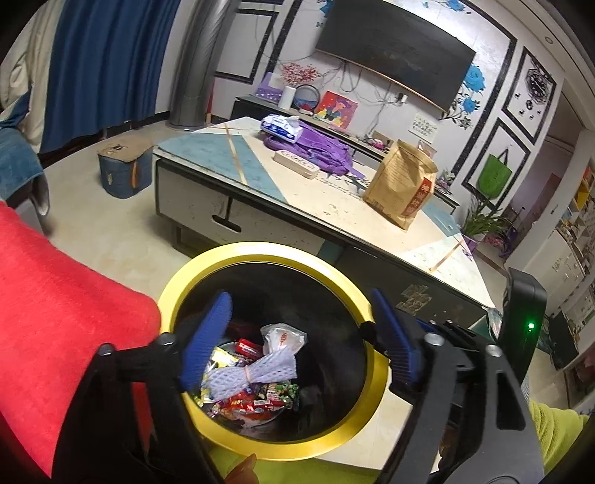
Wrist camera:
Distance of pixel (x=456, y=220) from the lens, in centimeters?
~193.9 centimeters.
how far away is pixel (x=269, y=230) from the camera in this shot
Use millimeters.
~649 millimeters.
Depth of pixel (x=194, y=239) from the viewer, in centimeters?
~78.7 centimeters.
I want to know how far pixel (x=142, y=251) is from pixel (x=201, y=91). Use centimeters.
~167.6 centimeters.
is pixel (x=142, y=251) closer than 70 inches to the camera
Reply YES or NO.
YES.
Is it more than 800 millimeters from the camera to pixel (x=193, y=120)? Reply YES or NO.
YES.
